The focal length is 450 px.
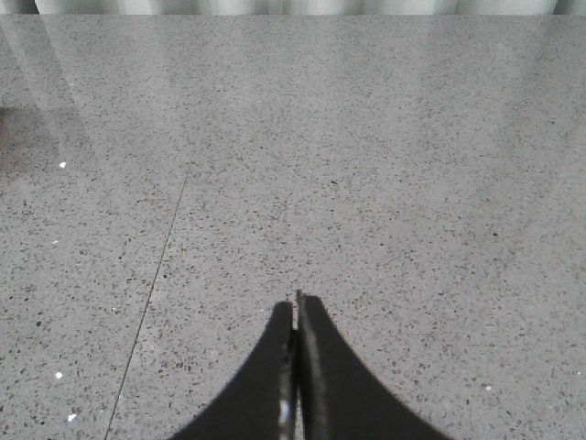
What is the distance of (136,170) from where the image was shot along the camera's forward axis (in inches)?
15.20

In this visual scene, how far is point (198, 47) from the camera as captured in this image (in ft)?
1.851

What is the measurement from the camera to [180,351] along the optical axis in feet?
0.862

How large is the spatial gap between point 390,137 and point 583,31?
0.373m

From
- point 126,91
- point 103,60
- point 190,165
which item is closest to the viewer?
point 190,165

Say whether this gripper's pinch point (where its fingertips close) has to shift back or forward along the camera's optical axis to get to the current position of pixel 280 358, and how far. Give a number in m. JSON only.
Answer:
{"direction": "back", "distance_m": 0.033}

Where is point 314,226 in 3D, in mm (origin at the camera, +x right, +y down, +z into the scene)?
(18, 13, 336)

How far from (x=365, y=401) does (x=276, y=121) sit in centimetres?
39.0

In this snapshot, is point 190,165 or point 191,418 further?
point 190,165

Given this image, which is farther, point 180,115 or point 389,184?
point 180,115

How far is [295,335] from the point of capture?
9.4 cm

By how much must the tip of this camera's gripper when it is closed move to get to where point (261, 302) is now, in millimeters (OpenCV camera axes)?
(-21, 27, 171)

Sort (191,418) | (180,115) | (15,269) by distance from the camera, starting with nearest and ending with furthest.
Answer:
(191,418) → (15,269) → (180,115)

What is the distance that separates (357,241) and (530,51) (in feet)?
1.284

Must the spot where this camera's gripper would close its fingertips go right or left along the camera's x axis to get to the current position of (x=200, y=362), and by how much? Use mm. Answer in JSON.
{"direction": "left", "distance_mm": 54}

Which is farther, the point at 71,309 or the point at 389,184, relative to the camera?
the point at 389,184

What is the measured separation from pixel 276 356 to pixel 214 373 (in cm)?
18.4

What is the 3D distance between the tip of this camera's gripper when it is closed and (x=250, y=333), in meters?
0.162

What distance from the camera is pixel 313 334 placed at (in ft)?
0.305

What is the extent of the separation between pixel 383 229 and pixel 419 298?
62 mm

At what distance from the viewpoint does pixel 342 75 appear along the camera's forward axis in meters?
0.508

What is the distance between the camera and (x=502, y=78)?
0.501m

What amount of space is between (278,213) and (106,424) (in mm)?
178

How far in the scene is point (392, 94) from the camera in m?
0.475

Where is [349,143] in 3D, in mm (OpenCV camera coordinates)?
(54, -60, 412)

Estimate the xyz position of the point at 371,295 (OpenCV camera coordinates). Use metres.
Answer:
(0.052, 0.055, 0.291)

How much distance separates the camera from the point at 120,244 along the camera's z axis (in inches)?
12.76
